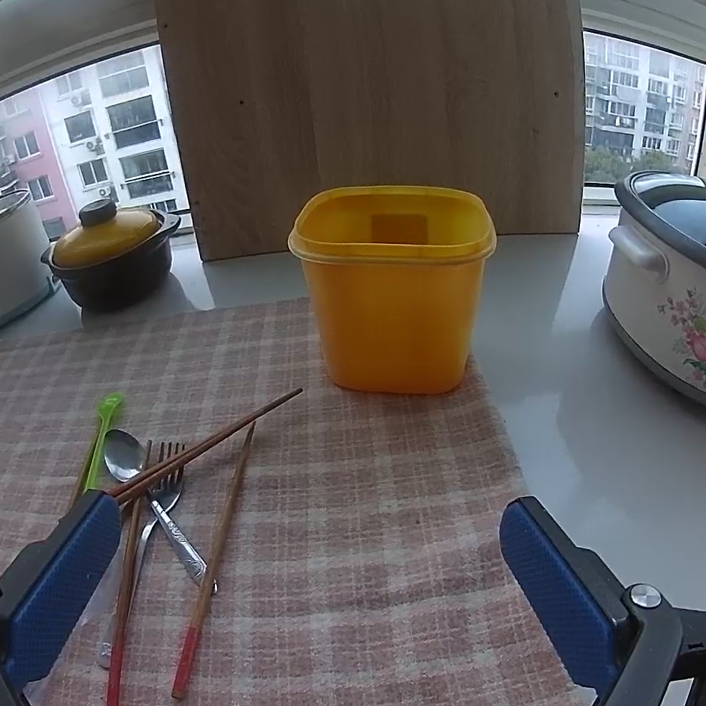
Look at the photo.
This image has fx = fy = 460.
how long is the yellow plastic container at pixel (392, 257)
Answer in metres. Approx. 0.175 metres
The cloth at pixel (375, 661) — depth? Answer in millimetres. Approx. 219 millimetres
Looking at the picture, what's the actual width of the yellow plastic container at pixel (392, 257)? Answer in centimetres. Approx. 12.3 centimetres
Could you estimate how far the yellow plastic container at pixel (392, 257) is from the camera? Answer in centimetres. Approx. 28.3 centimetres
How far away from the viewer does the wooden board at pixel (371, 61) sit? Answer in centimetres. Approx. 46.6 centimetres
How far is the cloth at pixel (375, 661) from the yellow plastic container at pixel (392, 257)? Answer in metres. Approx. 0.246 metres
